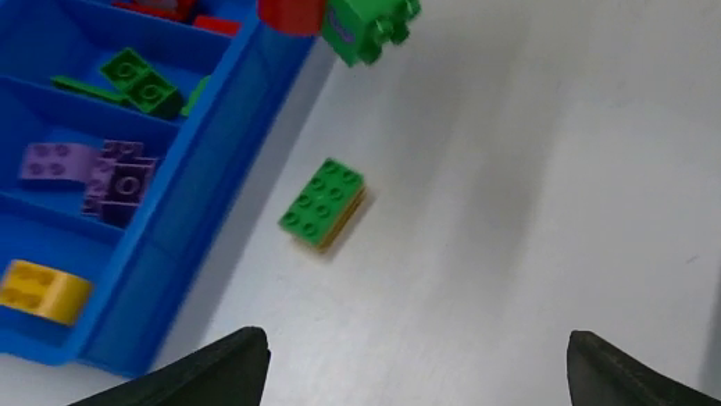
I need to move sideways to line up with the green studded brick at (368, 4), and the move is 0.8 inches left.
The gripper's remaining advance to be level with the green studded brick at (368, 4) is 4.8 inches.
